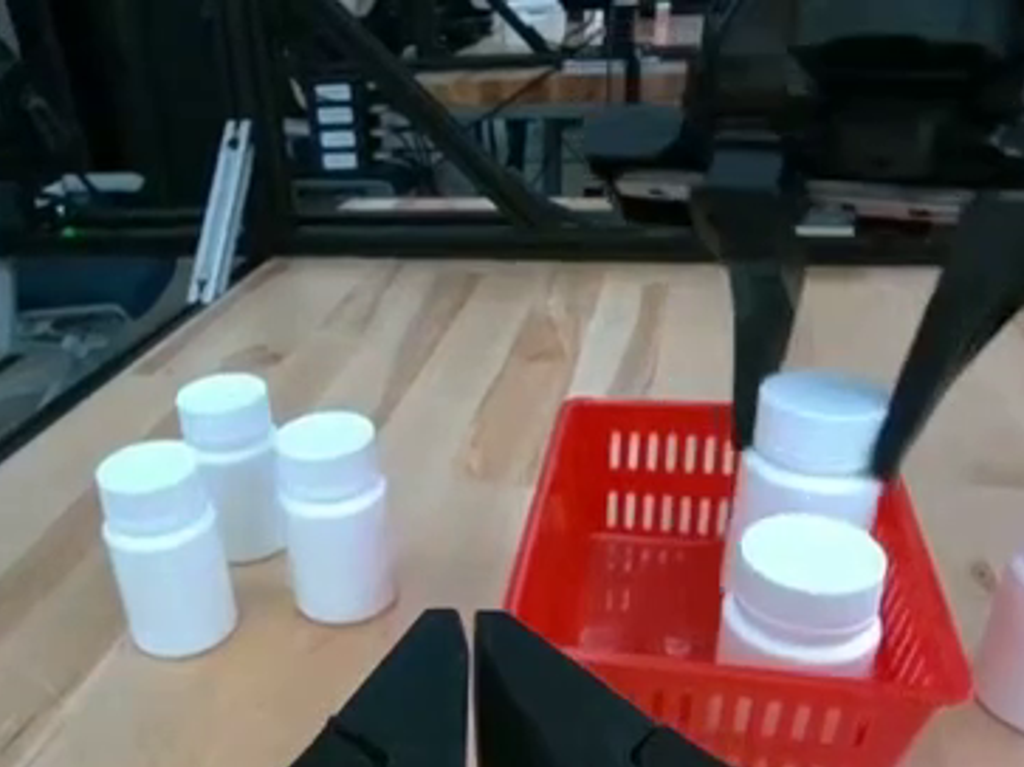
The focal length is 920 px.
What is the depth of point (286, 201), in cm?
74.1
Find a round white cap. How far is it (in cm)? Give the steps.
Position in the image: (819, 410)
Opposite edges: (756, 411), (875, 434)
Size in pixels = sqrt((875 - 756)^2 + (434 - 411)^2) = 121 px
True size ≈ 3.3 cm
Distance = focal length * true size / size in pixels = 920 * 3.3 / 121 = 25.1 cm
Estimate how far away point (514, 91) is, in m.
1.61
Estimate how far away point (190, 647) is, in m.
0.33
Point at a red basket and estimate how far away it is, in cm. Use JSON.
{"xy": [619, 554], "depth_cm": 36.2}
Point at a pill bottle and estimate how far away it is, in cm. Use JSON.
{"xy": [808, 565], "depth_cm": 23.5}
